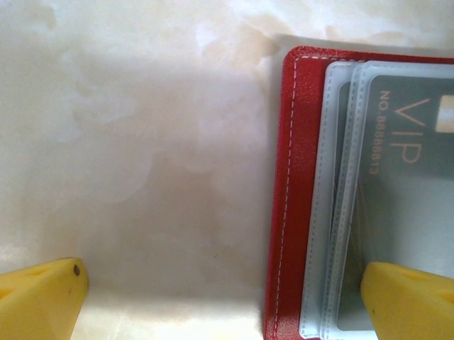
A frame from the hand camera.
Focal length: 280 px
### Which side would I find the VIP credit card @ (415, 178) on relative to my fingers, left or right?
right

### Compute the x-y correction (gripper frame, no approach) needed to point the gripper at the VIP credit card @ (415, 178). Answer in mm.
right: 61 millimeters, up: 31 millimeters

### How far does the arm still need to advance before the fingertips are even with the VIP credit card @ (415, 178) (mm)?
10 millimeters

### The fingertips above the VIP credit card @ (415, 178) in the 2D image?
no

